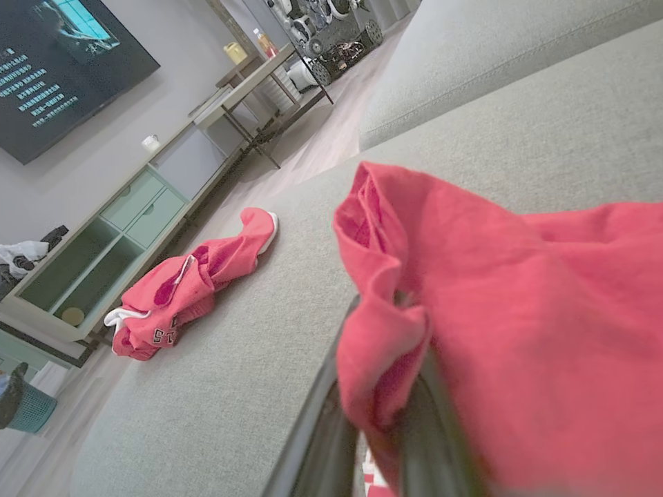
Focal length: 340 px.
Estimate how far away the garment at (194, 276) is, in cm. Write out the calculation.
Physical size ≈ 23.2 cm
Edges: (114, 351), (265, 211)
Size in the image = √((265 − 114)² + (351 − 211)²) = 206 px
Distance = focal length × physical size ÷ size in the image = 340 × 23.2 ÷ 206 = 38.3 cm
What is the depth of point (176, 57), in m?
2.621
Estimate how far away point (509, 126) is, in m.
0.262
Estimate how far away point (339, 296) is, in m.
0.248
